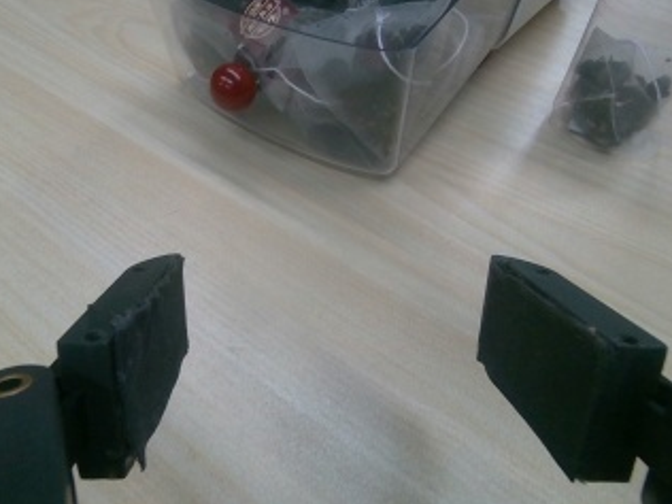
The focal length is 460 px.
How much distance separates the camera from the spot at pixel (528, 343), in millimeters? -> 86
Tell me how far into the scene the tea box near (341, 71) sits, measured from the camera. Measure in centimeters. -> 14.9
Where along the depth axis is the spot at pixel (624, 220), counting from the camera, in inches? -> 7.5
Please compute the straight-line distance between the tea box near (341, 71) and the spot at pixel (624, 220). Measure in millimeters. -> 125
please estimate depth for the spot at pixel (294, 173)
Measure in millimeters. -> 186
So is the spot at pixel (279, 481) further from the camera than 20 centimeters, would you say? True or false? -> false
